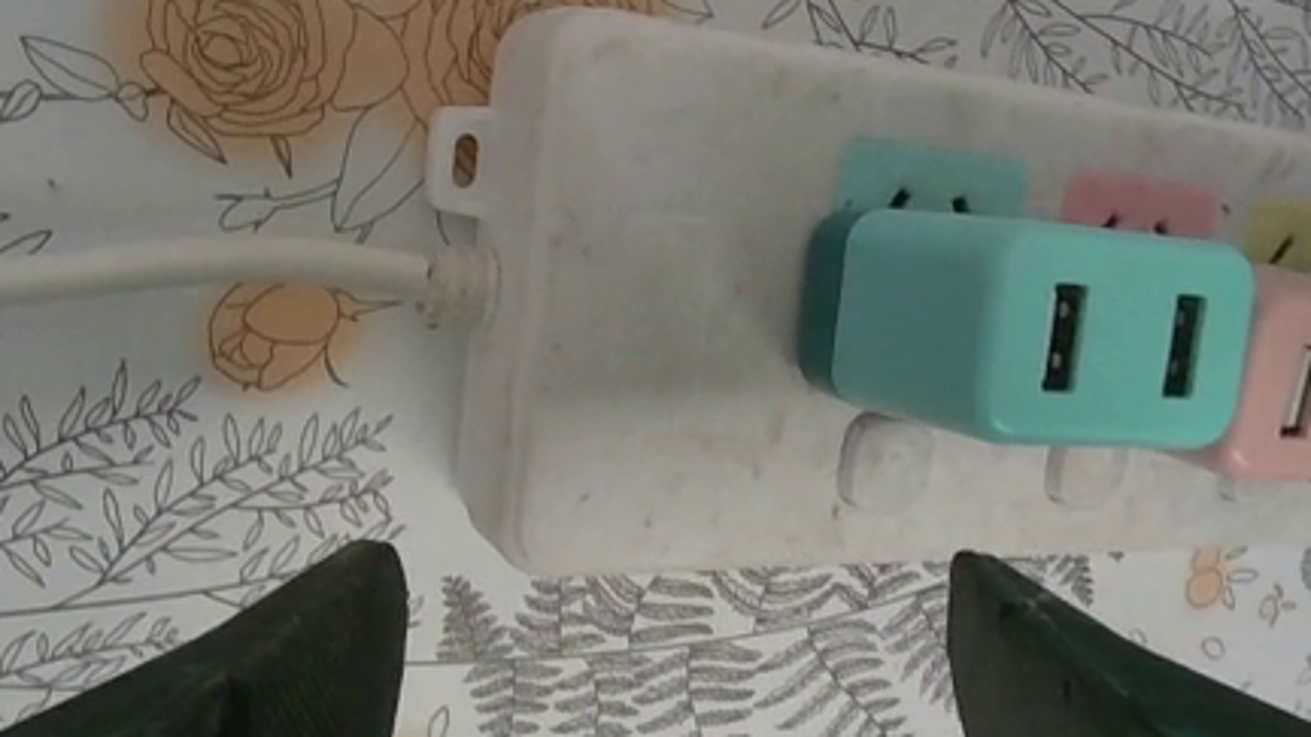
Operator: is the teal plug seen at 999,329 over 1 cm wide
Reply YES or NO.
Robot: YES
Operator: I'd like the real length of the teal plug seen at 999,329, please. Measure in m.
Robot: 0.058 m
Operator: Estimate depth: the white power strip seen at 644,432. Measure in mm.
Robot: 168 mm
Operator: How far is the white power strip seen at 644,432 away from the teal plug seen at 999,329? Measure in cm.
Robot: 5.5 cm
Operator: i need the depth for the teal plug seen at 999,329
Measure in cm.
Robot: 13.3 cm
